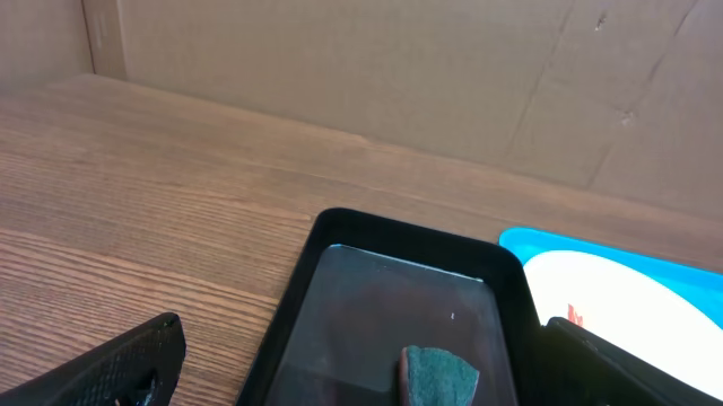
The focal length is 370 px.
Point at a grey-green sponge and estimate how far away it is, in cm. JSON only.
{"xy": [440, 373], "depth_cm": 23.4}
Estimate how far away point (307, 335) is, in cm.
27.2
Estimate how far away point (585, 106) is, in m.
0.542
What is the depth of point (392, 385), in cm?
25.2
